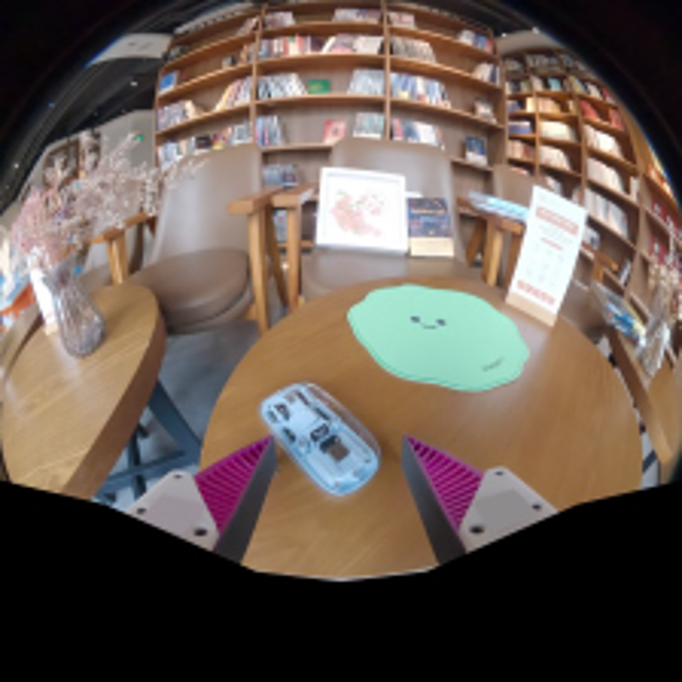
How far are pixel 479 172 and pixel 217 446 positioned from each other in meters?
2.394

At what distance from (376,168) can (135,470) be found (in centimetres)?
122.3

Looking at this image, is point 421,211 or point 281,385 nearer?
point 281,385

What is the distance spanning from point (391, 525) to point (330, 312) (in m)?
0.271

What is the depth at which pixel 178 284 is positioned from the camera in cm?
64.2

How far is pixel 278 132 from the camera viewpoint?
132.9 cm

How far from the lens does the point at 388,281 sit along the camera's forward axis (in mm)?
433

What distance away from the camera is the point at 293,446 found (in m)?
0.189

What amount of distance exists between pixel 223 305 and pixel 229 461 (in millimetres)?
593

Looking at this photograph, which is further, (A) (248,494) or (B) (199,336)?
(B) (199,336)

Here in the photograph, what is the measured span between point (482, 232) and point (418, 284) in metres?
0.779

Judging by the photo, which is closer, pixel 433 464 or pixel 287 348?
pixel 433 464

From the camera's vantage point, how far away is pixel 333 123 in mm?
1433

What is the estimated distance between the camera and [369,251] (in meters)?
0.813

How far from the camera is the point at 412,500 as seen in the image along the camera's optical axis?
0.556 feet

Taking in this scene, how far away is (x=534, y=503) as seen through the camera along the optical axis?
64mm

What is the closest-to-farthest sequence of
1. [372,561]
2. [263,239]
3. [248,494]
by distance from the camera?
1. [248,494]
2. [372,561]
3. [263,239]

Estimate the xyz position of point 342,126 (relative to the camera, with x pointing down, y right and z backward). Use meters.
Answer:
(-1.526, 0.009, -1.443)

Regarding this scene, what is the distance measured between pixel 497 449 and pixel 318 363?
0.202 m

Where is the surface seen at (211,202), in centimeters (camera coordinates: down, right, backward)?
(-51.7, -48.8, -81.8)

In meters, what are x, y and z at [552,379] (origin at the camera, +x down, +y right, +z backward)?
(0.051, 0.277, -0.263)

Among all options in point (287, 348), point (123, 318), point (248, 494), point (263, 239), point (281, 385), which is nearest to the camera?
point (248, 494)

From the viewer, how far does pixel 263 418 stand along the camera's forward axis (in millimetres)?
225
